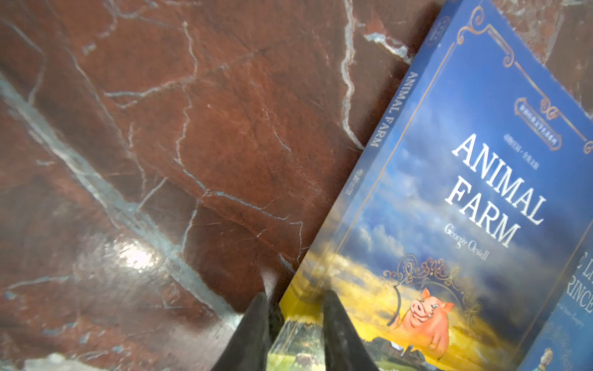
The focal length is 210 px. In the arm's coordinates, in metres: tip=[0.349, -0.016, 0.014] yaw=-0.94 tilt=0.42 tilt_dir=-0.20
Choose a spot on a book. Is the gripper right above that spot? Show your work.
Book: at (447, 246)
Going straight down, the gripper lands at: (295, 301)
Offset right in the image ≈ 0.081 m
Offset up in the image ≈ 0.016 m
Image right, in the arm's axes = (cos(yaw), sin(yaw)) = (cos(-0.94), sin(-0.94)) = (0.590, -0.808)
Image up, in the arm's axes = (-sin(yaw), cos(yaw)) = (0.808, 0.590)
Move = offset right × image right + offset up × image up = 0.081 × (0.590, -0.808) + 0.016 × (0.808, 0.590) = (0.061, -0.056) m
Target = tip + move = (0.349, -0.016) + (0.061, -0.056) = (0.410, -0.072) m
Distance to move = √(0.061² + (-0.056)²) = 0.083 m
Lined up (within 0.02 m)? 0.083 ≥ 0.02, so no
